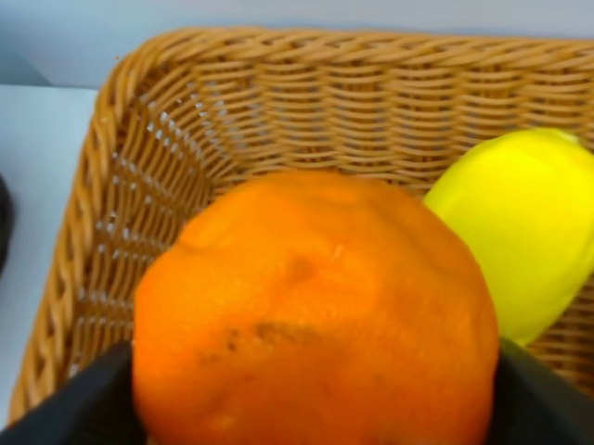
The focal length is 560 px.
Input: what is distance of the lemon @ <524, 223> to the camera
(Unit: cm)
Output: 17.4 cm.
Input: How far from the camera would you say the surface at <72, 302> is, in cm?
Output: 18.5 cm.
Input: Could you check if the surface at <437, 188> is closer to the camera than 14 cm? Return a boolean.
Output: False
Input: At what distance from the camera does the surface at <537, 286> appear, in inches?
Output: 6.8 in.
